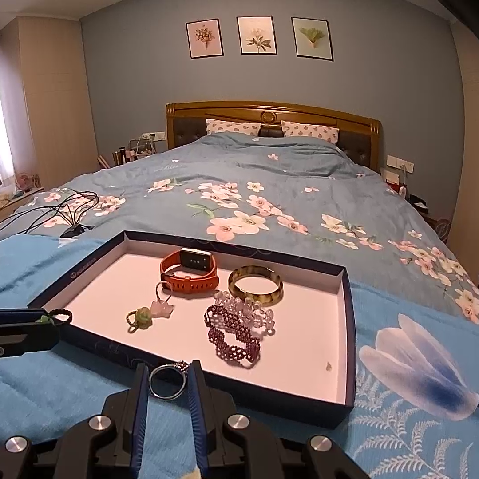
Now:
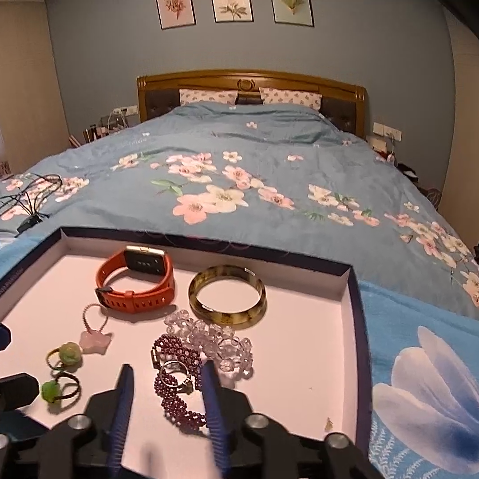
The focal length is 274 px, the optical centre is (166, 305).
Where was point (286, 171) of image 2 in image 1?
[302, 201]
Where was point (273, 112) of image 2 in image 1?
[293, 145]
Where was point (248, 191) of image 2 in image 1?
[269, 217]
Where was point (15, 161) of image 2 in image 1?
[44, 175]
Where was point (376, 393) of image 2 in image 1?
[362, 351]
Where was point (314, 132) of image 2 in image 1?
[331, 166]
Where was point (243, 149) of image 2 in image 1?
[265, 180]
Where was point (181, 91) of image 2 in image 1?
[208, 120]
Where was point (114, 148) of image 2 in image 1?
[147, 172]
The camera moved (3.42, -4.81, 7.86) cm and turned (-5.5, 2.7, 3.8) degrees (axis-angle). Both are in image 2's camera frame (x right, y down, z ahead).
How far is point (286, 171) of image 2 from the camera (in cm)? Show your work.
Match in image 1: (302, 201)
Lens distortion: too large to triangulate
Depth ≈ 70.1 cm
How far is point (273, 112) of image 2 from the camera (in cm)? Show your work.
Match in image 1: (293, 145)
Lens distortion: too large to triangulate
Depth ≈ 129.7 cm
